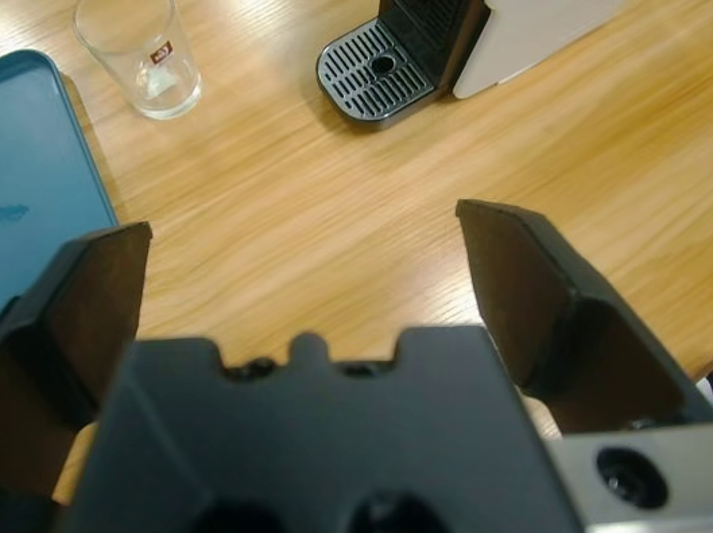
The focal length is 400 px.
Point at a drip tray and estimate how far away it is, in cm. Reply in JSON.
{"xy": [369, 77], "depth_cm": 32.8}
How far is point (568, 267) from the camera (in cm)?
7.7
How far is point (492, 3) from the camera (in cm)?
23.7
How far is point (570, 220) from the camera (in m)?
0.32
